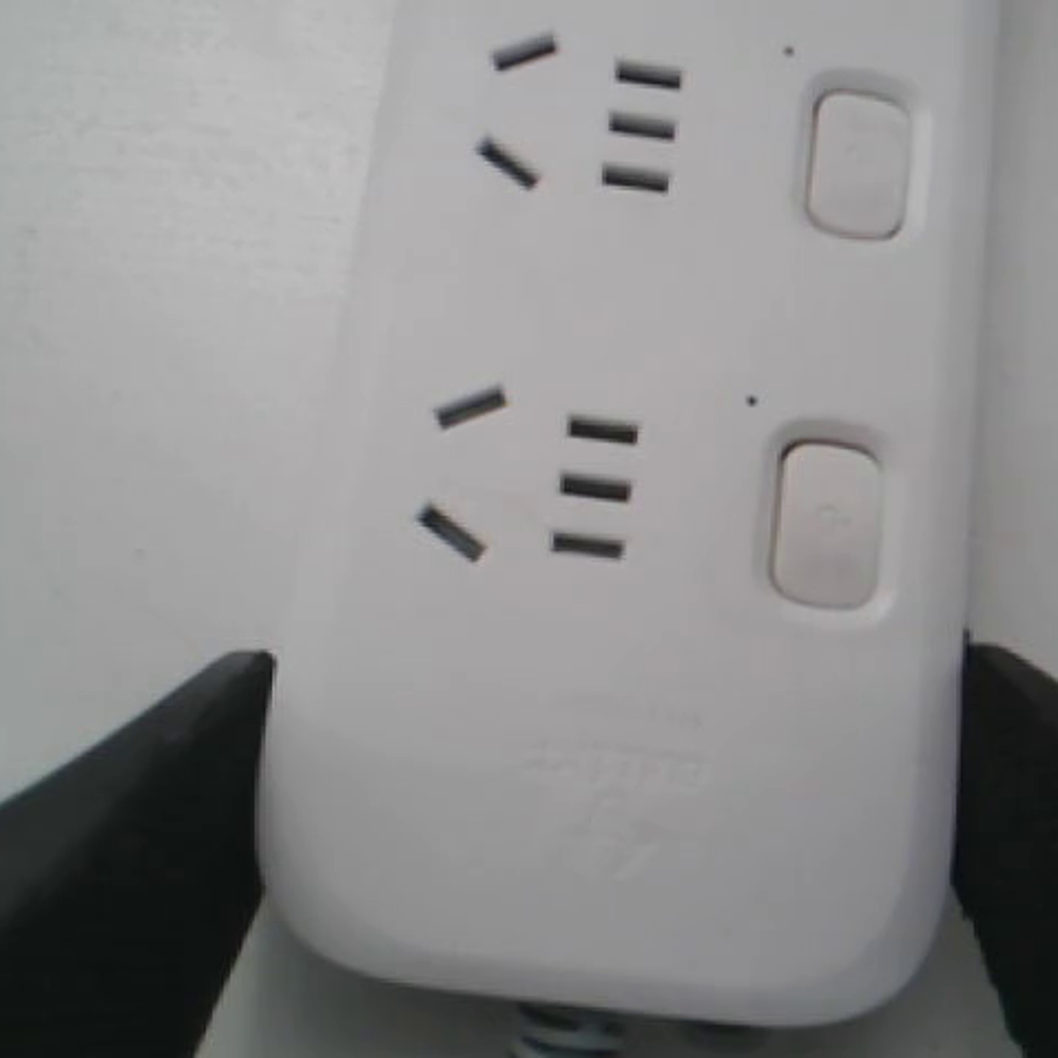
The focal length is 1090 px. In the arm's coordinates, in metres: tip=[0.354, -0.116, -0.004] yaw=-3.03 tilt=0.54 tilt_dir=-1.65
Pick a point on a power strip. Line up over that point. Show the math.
Power strip: pixel (612, 747)
Where the gripper would land: (619, 772)
Error right in the image ≈ -0.004 m
Error up in the image ≈ 0.003 m
Image right, in the arm's axes = (cos(yaw), sin(yaw)) = (cos(-3.03), sin(-3.03)) = (-0.994, -0.111)
Image up, in the arm's axes = (-sin(yaw), cos(yaw)) = (0.111, -0.994)
Move = error right * image right + error up * image up = -0.004 * (-0.994, -0.111) + 0.003 * (0.111, -0.994) = (0.004, -0.003) m
Target = tip + move = (0.354, -0.116) + (0.004, -0.003) = (0.358, -0.119) m
Distance to move = sqrt(0.004^2 + (-0.003)^2) = 0.005 m
Lined up before the move (within 0.02 m)? 0.005 < 0.02, so yes
